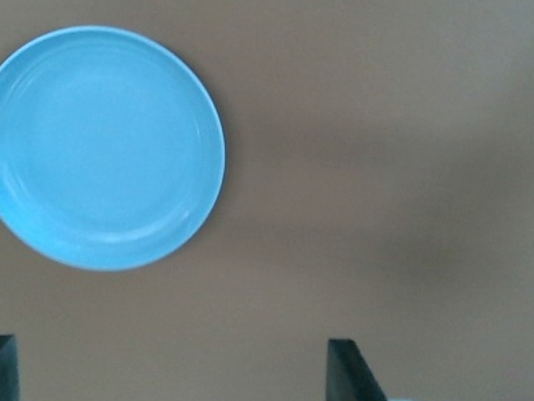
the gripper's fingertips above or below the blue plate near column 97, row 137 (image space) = Below
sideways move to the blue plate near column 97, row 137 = Left by 8.1 centimeters
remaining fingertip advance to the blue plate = 27.9 centimeters
